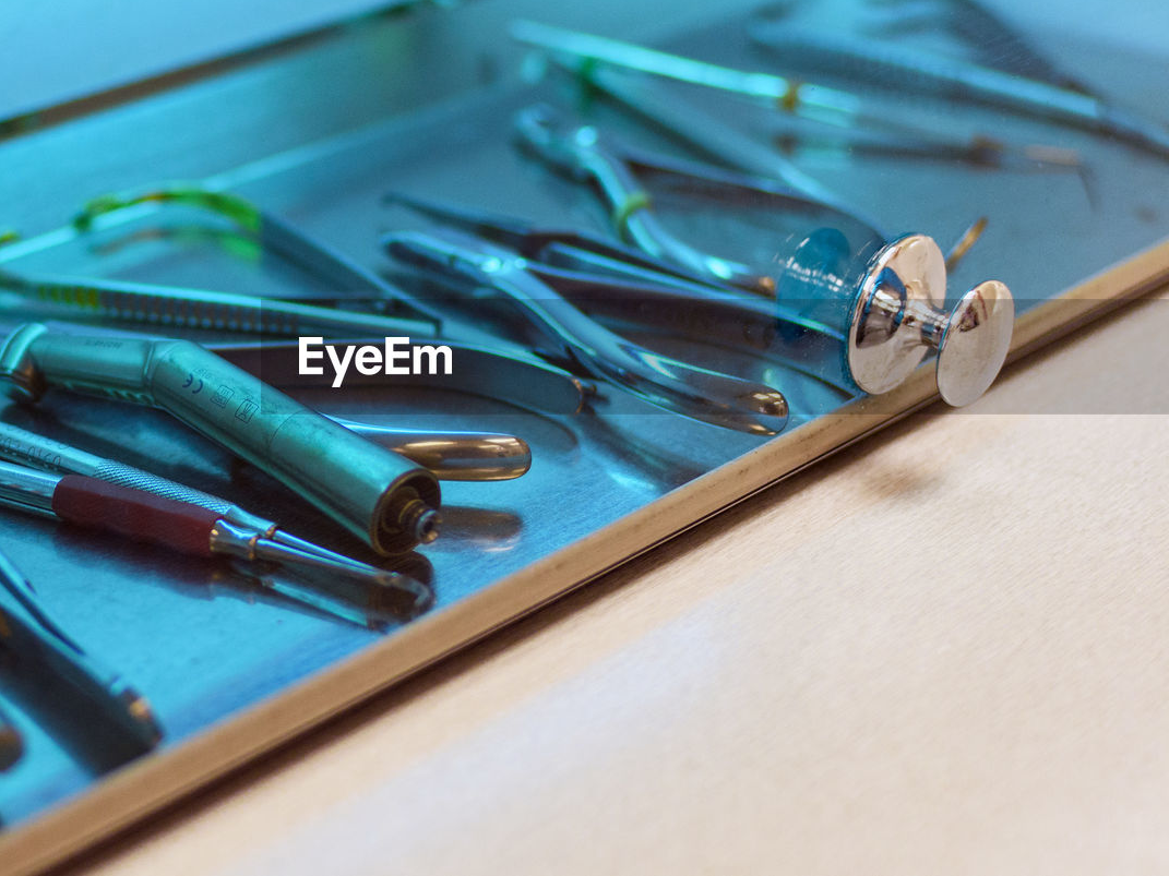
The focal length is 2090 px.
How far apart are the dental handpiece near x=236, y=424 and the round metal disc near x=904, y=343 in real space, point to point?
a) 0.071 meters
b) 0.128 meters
b
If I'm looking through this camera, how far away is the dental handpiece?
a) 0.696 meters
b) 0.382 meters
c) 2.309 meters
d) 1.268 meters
b
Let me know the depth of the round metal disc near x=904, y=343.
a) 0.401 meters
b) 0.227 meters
a
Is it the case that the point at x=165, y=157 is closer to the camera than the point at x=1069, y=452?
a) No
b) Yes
a
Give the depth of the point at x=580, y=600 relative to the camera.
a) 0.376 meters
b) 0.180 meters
a
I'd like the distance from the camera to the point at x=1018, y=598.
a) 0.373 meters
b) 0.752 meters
a
